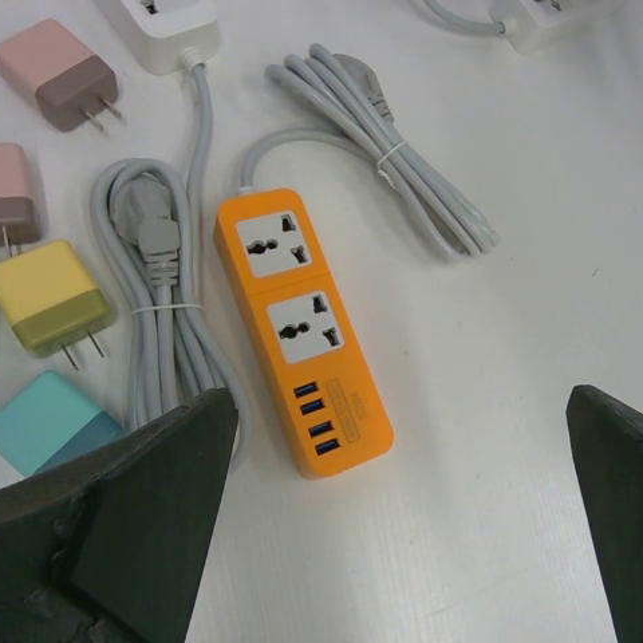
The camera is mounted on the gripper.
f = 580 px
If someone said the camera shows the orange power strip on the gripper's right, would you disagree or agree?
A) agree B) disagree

B

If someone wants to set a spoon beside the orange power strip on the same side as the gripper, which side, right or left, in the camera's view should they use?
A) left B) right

B

